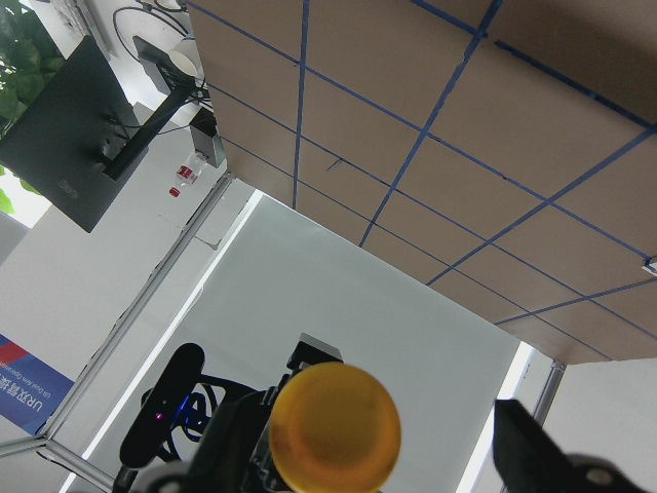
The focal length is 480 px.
By my estimate, the spot at pixel [304, 343] is 0.26 meters from the camera.
The range from the camera to the spot at pixel [429, 251] is 1.24 meters.
The distance from the spot at pixel [304, 343] to the spot at pixel [130, 325] is 1.24 meters.
From the viewpoint of this photo, the spot at pixel [554, 253] is 0.94 meters away.
The spot at pixel [579, 338] sits 1.24 meters from the camera.
The estimated depth of the spot at pixel [130, 325] from the camera is 1.35 meters.
A straight line from the spot at pixel [429, 251] to the spot at pixel [554, 253] would be 0.36 meters long.
From the viewpoint of this photo, the spot at pixel [403, 261] is 1.41 meters away.
